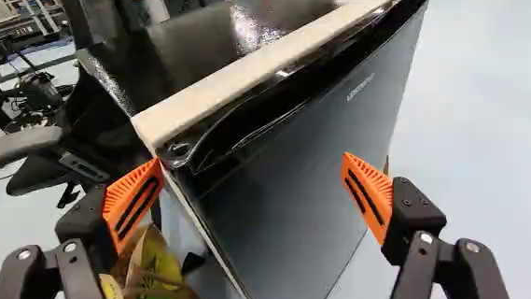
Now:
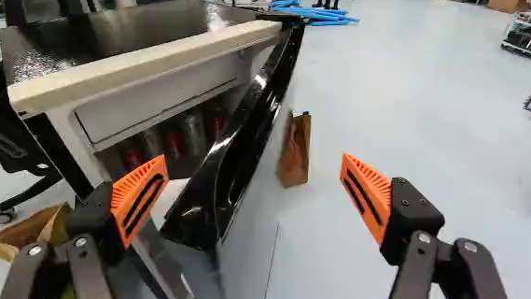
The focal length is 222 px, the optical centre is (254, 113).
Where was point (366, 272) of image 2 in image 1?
hidden
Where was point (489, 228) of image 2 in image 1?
out of view
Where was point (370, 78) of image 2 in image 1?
[431, 53]
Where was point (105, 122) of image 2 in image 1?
hidden
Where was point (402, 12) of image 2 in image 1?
out of view
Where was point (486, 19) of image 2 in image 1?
out of view
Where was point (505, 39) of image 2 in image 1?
out of view
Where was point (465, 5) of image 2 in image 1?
out of view
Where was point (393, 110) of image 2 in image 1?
[469, 87]
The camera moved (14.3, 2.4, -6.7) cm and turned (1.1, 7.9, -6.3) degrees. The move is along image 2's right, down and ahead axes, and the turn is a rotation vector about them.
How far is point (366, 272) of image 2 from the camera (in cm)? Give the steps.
In image 1: hidden, so can't triangulate
Depth ~ 76.1 cm
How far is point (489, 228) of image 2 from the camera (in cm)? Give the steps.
In image 1: out of view, so can't triangulate
Depth ~ 90.4 cm
